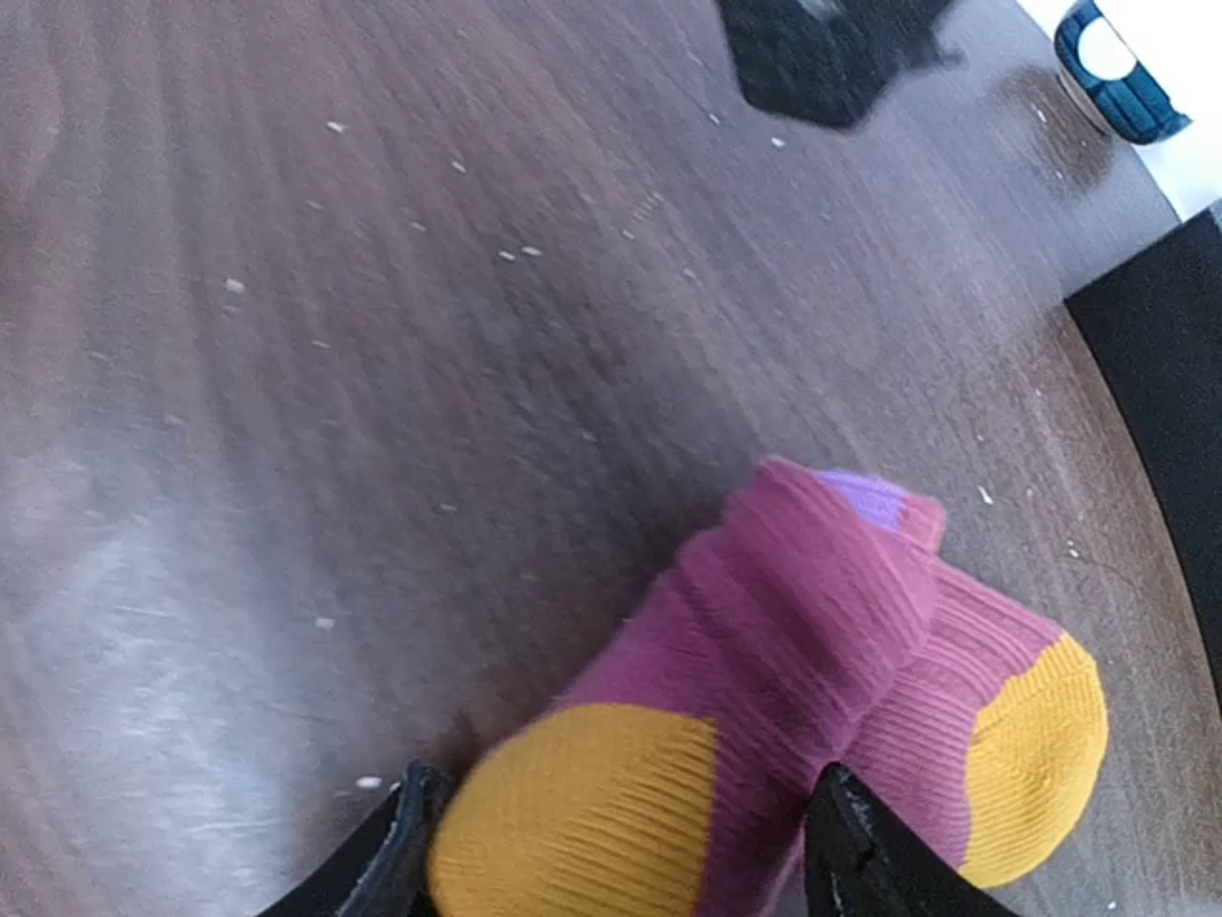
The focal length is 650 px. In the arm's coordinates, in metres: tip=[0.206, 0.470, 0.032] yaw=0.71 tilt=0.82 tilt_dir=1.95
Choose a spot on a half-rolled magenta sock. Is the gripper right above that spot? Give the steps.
Half-rolled magenta sock: pixel (655, 793)
Where the gripper would land: (630, 801)
Offset right in the picture ≈ -0.001 m
Offset up in the picture ≈ 0.003 m
Picture right, in the arm's axes = (cos(yaw), sin(yaw)) = (cos(0.71), sin(0.71)) = (0.758, 0.652)
Picture up, in the arm's axes = (-sin(yaw), cos(yaw)) = (-0.652, 0.758)
Move = offset right × picture right + offset up × picture up = -0.001 × (0.758, 0.652) + 0.003 × (-0.652, 0.758) = (-0.003, 0.002) m
New position = tip + move = (0.206, 0.470) + (-0.003, 0.002) = (0.203, 0.472) m
Distance to move = √((-0.003)² + 0.002²) = 0.004 m
Lined up (within 0.02 m)? 0.004 < 0.02, so yes
